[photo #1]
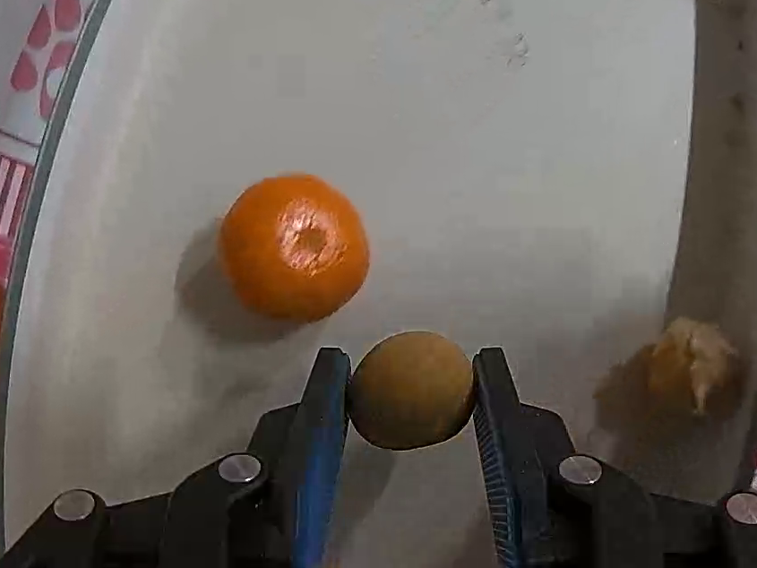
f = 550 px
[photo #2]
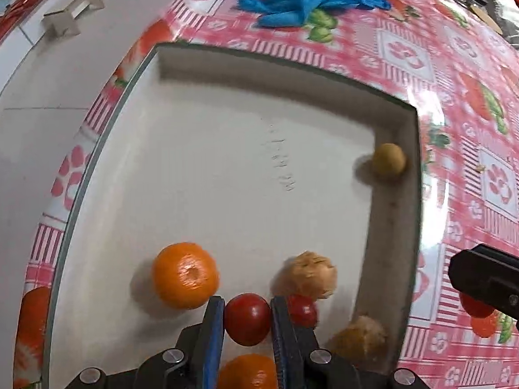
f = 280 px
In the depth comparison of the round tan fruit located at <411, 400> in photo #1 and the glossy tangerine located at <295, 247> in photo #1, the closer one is the round tan fruit.
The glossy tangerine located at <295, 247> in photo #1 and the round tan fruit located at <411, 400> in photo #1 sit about 4.6 cm from each other.
